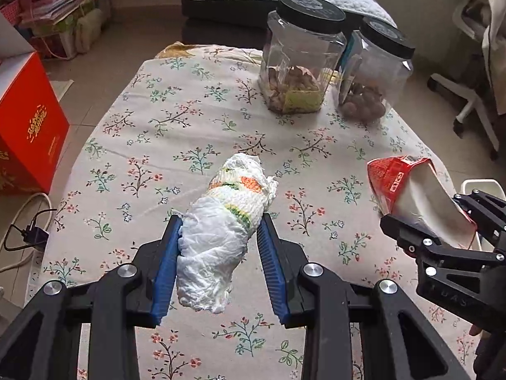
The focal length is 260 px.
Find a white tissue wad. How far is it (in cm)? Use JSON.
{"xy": [219, 223], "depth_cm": 10.0}
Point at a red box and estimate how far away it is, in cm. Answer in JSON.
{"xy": [1, 131], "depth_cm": 37.4}
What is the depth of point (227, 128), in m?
0.357
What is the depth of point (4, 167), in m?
0.447
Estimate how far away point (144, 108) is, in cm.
37.7
